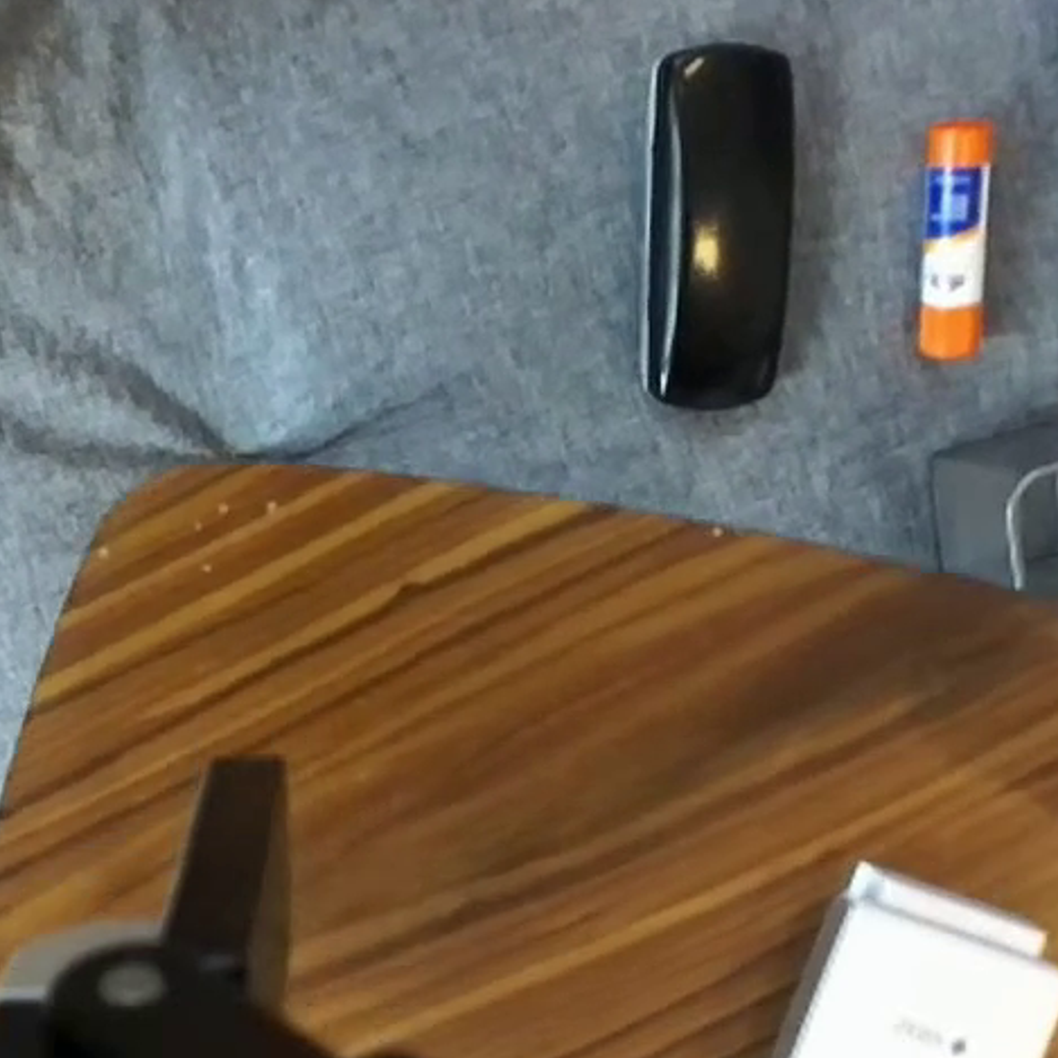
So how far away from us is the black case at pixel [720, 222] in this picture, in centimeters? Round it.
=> About 73cm.
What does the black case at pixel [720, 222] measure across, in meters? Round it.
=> 0.06m or so.
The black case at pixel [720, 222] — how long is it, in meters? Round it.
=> I'd say 0.16m.
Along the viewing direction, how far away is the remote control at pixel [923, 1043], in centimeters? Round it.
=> The depth is 29cm.
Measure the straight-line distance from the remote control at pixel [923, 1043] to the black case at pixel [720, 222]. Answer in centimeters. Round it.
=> It comes to 51cm.
